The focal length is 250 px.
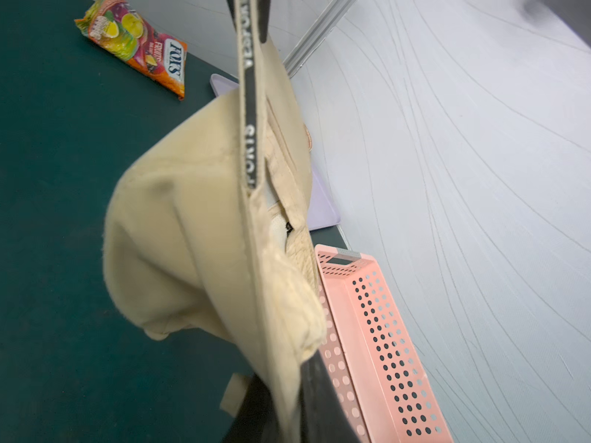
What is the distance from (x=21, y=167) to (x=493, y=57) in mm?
760

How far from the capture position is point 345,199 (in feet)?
2.270

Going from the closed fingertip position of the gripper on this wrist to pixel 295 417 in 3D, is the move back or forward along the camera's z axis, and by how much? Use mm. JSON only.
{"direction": "back", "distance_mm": 33}

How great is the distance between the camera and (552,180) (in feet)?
1.526

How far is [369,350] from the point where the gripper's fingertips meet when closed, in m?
0.472

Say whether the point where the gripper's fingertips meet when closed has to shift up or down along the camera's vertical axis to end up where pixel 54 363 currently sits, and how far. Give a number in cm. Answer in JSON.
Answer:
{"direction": "down", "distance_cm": 5.3}

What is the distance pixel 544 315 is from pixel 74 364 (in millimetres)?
687

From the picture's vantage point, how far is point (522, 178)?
488 millimetres

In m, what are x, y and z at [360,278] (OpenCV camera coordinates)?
(0.134, 0.109, 0.525)

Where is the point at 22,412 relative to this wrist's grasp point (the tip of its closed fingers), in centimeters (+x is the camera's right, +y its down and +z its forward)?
(-18.2, 7.2, 6.7)

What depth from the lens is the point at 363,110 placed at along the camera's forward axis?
66.3 centimetres

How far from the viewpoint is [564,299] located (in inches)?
18.02

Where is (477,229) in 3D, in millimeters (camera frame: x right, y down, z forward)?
(372, 14, 528)

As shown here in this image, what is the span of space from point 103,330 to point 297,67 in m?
0.754

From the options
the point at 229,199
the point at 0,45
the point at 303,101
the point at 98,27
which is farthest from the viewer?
the point at 303,101

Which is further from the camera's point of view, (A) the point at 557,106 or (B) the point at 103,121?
(A) the point at 557,106

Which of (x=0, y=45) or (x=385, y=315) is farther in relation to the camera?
(x=385, y=315)

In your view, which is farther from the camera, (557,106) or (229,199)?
(557,106)

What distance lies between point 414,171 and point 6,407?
68.0cm

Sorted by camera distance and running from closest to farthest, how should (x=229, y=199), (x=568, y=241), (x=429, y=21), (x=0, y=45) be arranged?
(x=229, y=199)
(x=0, y=45)
(x=568, y=241)
(x=429, y=21)

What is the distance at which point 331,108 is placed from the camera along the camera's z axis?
717 millimetres

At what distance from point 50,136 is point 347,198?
1.957ft

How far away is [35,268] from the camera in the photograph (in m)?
0.198

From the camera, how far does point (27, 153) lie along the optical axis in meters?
0.231

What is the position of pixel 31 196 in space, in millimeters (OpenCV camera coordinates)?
(-244, -21, 218)

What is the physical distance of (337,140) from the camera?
707 millimetres

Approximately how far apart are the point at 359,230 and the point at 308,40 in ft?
1.622
